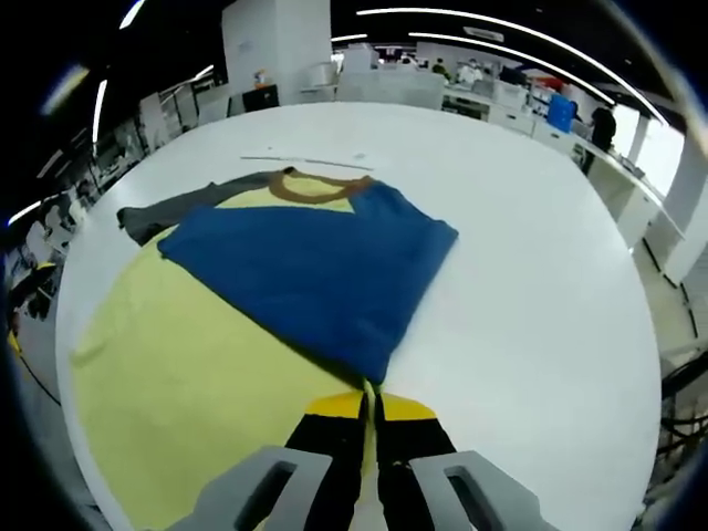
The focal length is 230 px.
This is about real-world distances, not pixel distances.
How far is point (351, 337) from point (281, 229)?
127 millimetres

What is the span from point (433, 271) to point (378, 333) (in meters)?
0.066

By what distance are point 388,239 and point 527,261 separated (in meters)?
0.132

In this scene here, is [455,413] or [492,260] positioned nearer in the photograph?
[455,413]

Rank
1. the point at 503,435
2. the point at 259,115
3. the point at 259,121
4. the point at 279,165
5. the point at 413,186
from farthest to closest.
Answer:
the point at 259,115, the point at 259,121, the point at 279,165, the point at 413,186, the point at 503,435

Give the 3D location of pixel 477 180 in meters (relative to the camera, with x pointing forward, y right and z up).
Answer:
(0.272, 0.152, 0.142)

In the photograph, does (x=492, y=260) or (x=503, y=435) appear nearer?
(x=503, y=435)

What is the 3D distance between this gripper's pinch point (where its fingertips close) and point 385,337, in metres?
0.025

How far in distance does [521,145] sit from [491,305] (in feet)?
1.875

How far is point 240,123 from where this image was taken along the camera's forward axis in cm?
70.0

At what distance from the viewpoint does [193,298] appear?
0.162 m

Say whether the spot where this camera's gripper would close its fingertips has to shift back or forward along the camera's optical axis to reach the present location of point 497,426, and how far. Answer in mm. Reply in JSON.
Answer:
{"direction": "back", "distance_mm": 25}

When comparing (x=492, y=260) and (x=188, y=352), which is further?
(x=492, y=260)

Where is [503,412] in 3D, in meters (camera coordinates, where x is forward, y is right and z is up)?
(0.107, 0.082, -0.076)

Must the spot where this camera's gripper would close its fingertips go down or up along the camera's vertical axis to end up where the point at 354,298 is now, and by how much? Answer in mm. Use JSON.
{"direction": "up", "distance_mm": 47}

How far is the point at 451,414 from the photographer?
0.111 m

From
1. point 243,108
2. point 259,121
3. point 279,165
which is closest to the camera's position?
point 279,165

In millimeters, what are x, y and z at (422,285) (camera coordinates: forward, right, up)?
(159, 39, -1)

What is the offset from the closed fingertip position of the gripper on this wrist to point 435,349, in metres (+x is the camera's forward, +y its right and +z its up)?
(0.009, 0.031, 0.016)

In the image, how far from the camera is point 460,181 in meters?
0.268

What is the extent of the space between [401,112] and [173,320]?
75.1 cm

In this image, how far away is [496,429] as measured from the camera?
101mm

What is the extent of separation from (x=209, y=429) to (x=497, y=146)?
2.061ft

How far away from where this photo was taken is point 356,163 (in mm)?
302

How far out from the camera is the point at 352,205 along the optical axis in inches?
8.77

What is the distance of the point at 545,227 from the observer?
0.701 feet

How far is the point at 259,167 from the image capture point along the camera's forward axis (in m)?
0.322
